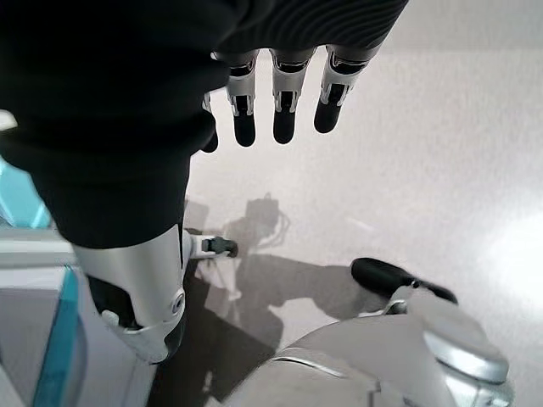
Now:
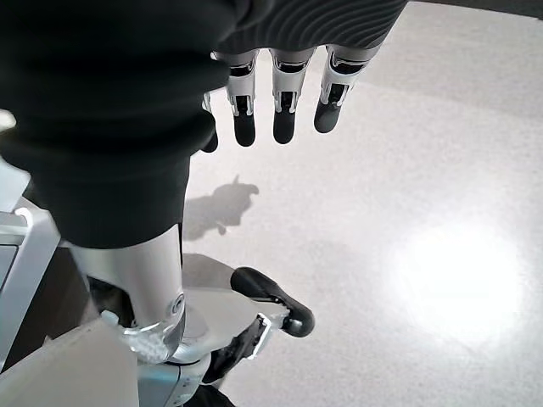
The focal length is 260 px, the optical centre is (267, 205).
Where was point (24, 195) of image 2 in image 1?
hidden
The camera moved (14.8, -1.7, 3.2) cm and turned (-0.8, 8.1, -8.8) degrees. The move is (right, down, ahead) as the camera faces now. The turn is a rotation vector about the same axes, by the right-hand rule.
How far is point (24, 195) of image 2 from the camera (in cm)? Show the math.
Match in image 1: hidden, so can't triangulate
Depth: about 55.1 cm
